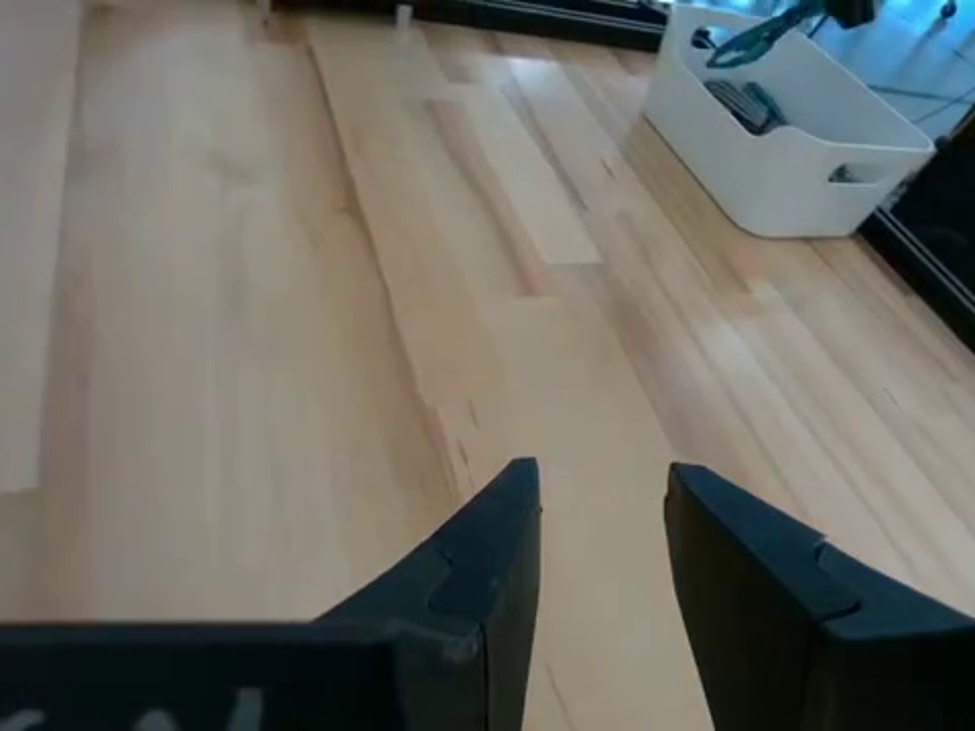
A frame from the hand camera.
Q1. What depth does the camera see the white bin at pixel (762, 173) at, in centimetres? Round it.
A1. 44

Q2. How far above or below the gripper's pointing line does the white bin sit in the in-hand camera, in centimetres? Round it.
A2. 2 up

Q3. Does the white bin lie left or right of the jaws?
A3. right

